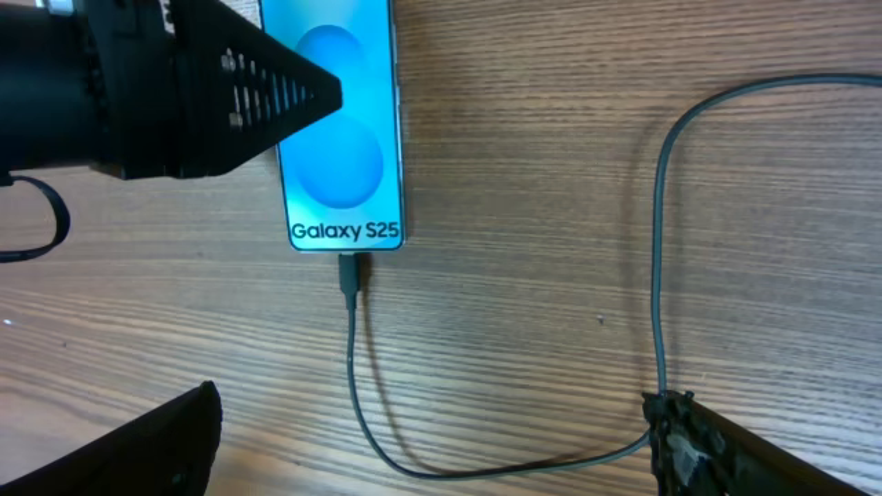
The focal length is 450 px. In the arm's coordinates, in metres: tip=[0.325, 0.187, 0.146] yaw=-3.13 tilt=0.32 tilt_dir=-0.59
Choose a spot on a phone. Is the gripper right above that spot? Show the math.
Phone: pixel (341, 166)
Where the gripper would land: (515, 240)
Offset right in the picture ≈ -0.097 m
Offset up in the picture ≈ 0.038 m
Picture right, in the arm's axes = (cos(yaw), sin(yaw)) = (cos(-3.13), sin(-3.13)) = (-1.000, -0.012)
Picture up, in the arm's axes = (-sin(yaw), cos(yaw)) = (0.012, -1.000)
Move = offset right · picture right + offset up · picture up = -0.097 · (-1.000, -0.012) + 0.038 · (0.012, -1.000) = (0.097, -0.037) m
Goal = tip + move = (0.325, 0.187) + (0.097, -0.037) = (0.422, 0.150) m
Distance to move = √(0.097² + (-0.037)²) = 0.104 m
Lined up (within 0.02 m)? 0.104 ≥ 0.02, so no
